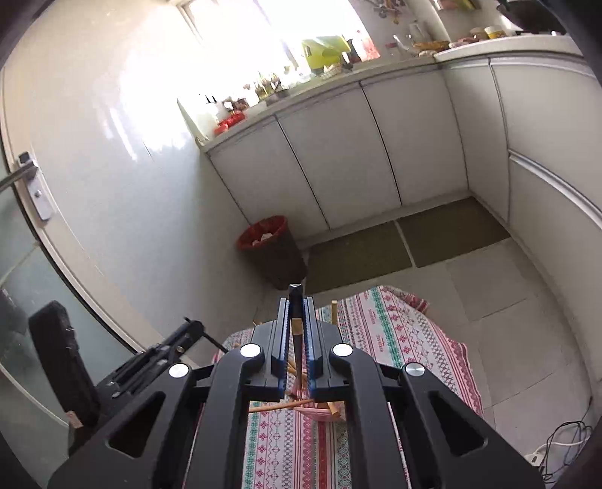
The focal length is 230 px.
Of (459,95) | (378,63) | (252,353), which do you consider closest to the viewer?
(252,353)

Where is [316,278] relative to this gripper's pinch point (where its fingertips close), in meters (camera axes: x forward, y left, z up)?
(1.008, -0.097, -0.108)

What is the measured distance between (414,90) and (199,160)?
1.069m

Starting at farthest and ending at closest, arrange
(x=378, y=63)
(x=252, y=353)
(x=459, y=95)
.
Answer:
(x=378, y=63)
(x=459, y=95)
(x=252, y=353)

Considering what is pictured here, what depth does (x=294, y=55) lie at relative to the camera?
119.6 cm

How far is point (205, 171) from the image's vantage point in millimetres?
1039

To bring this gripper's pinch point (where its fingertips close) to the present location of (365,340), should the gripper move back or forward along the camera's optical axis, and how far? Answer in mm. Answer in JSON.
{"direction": "forward", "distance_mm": 332}

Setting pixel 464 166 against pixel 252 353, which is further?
pixel 464 166

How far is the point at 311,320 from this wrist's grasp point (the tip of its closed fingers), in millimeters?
29

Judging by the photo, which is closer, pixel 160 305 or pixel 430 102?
pixel 160 305

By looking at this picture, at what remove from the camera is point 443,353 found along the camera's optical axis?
0.349 meters

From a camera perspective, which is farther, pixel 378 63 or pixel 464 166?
pixel 378 63

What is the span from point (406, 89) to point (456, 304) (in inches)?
35.92

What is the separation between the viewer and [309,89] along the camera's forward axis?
839mm

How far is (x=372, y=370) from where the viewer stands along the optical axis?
0.216ft

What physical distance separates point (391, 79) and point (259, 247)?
0.966 m

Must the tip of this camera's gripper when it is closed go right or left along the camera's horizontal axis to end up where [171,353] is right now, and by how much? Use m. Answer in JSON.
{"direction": "left", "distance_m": 0.113}

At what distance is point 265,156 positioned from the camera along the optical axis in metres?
1.057

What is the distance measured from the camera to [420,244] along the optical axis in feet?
3.203

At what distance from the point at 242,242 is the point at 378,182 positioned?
73.7cm

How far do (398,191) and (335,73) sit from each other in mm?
825

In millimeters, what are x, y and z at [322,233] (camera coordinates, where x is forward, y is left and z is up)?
(1291, -142, 86)

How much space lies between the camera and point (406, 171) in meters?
0.998

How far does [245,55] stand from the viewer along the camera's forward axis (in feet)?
3.932

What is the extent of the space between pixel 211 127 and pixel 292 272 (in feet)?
3.038

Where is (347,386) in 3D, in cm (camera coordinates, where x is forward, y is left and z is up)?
(6.5, -1.6, -4.5)

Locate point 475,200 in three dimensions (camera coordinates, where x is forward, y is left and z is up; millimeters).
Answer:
(995, -999, 272)
